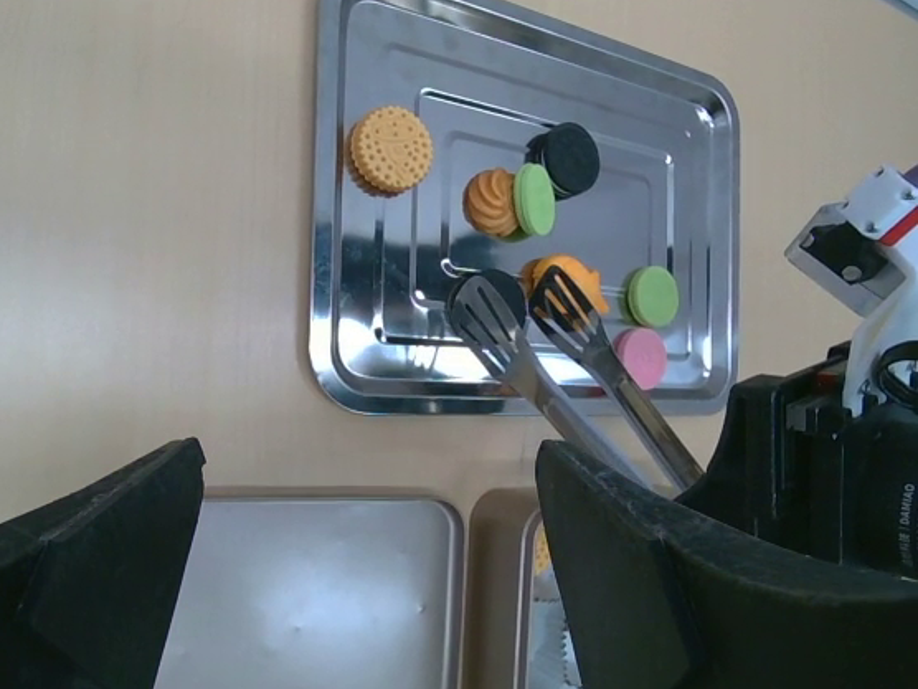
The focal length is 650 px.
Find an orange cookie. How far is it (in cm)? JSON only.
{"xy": [491, 190], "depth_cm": 39.3}
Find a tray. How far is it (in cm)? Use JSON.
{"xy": [491, 73], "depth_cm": 40.9}
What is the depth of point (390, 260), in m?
0.376
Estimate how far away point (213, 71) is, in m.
0.331
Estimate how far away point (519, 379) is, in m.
0.374
